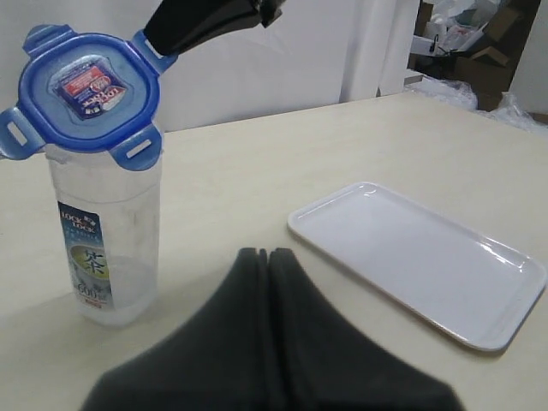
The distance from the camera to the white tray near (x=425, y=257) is 18.8 inches.
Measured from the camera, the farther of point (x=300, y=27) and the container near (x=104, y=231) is point (x=300, y=27).
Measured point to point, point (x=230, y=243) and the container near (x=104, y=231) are 7.3 inches apart.
